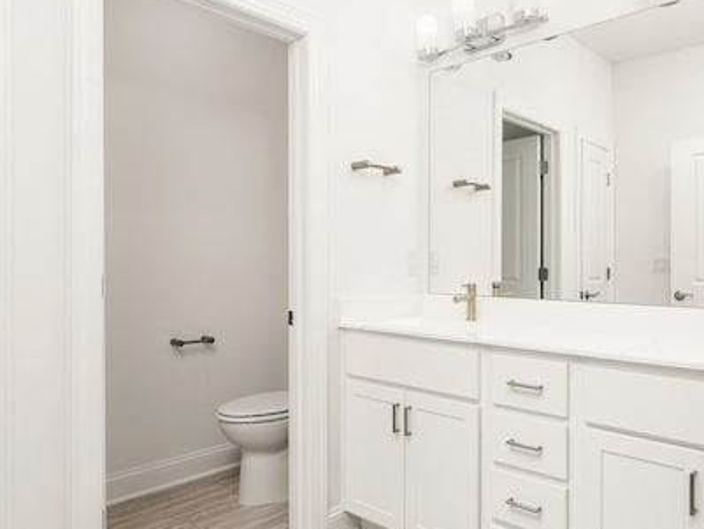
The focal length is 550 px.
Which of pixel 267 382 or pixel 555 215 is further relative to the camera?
pixel 267 382

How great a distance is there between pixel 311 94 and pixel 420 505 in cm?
162

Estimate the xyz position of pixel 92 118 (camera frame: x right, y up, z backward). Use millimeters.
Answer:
(-736, 410, -1628)

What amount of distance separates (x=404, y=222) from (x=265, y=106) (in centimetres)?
134

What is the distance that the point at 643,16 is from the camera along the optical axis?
195 cm

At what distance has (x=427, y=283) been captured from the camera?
2596mm

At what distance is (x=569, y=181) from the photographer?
217cm

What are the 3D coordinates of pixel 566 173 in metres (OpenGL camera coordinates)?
(0.87, 0.37, -2.19)

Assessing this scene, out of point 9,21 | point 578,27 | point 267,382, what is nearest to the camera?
point 9,21

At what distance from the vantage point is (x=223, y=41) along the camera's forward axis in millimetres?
3158

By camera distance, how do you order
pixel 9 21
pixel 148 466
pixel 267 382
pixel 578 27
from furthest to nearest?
pixel 267 382
pixel 148 466
pixel 578 27
pixel 9 21

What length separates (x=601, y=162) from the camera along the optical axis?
2.08 meters

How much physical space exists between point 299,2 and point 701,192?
5.35ft

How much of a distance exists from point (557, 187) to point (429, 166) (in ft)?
2.11

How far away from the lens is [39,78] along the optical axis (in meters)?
1.54

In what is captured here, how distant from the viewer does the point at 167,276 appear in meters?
2.90

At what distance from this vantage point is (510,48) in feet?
7.65

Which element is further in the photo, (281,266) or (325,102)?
(281,266)

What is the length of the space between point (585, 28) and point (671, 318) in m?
1.13

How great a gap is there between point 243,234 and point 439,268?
1.26 metres

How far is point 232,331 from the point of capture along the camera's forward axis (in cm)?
318

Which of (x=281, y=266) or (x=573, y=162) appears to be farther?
(x=281, y=266)

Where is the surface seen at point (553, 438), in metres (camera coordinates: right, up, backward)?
(0.60, -0.52, -1.56)
